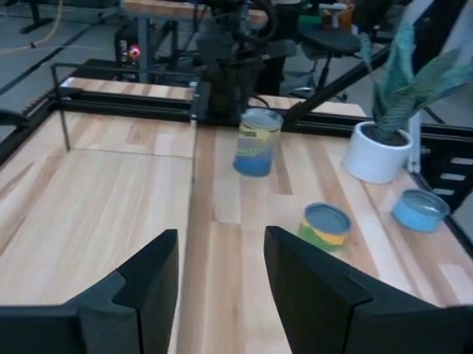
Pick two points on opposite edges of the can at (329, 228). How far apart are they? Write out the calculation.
True size: about 5.6 cm
Opposite edges: (305, 216), (345, 236)
Size in the image = sqrt((345 - 305)^2 + (236 - 216)^2) = 45 px
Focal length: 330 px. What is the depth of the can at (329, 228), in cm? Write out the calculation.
Distance = focal length * true size / size in the image = 330 * 5.6 / 45 = 41.1 cm
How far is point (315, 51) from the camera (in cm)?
247.1
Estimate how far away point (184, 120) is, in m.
0.70
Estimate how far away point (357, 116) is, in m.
0.74
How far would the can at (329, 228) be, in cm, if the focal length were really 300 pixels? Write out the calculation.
Distance = focal length * true size / size in the image = 300 * 5.6 / 45 = 37.3 cm
